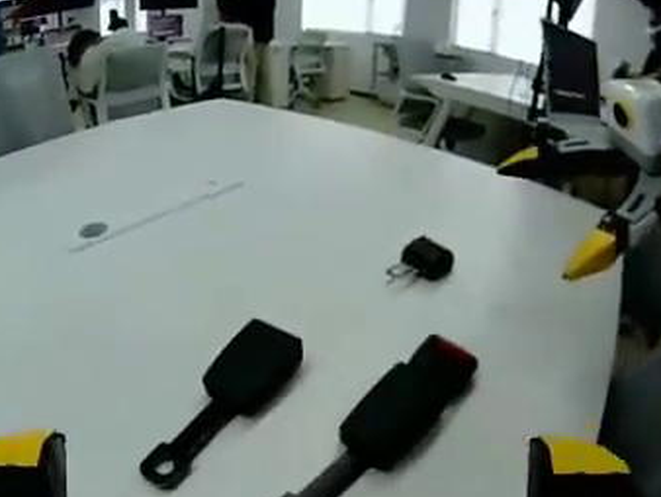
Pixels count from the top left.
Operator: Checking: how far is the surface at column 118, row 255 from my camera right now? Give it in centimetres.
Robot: 43.7 centimetres
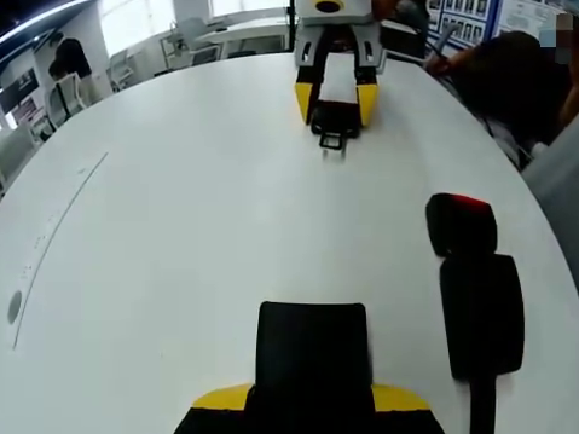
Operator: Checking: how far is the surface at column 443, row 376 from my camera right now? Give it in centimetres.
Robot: 10.3 centimetres
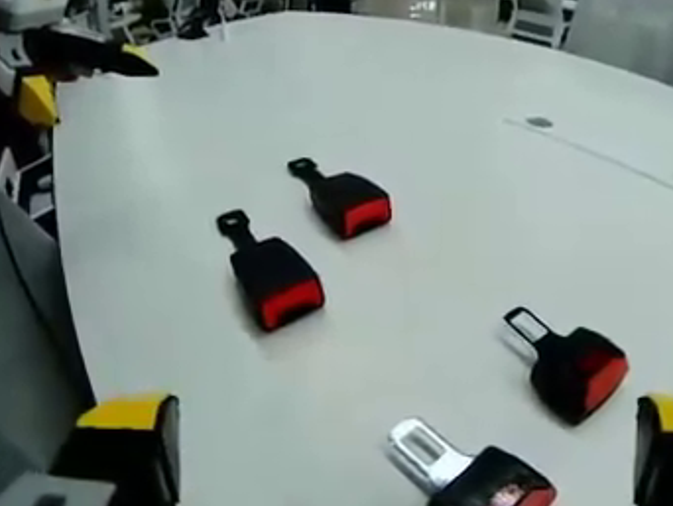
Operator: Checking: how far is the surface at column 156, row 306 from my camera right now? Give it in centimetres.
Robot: 29.9 centimetres
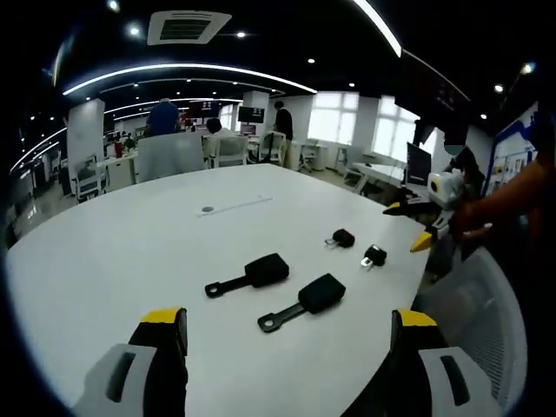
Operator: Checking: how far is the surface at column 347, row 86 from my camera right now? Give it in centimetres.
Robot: 344.7 centimetres
